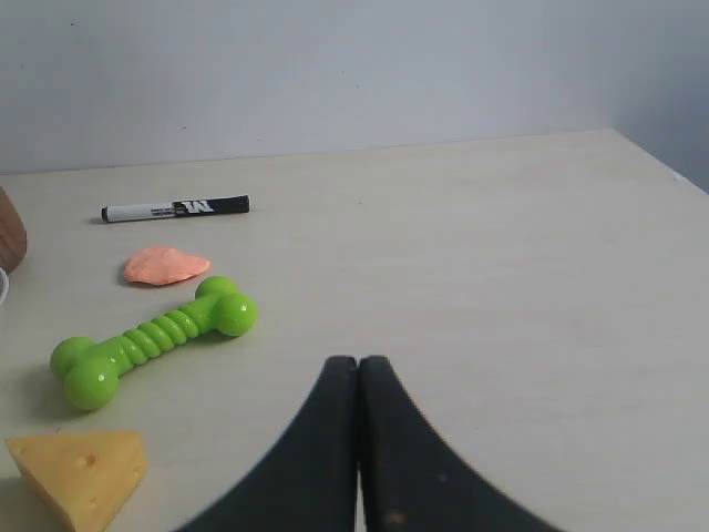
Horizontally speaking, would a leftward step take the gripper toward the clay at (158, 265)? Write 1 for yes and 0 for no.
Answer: 1
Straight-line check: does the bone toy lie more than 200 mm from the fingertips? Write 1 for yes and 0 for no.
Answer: 1
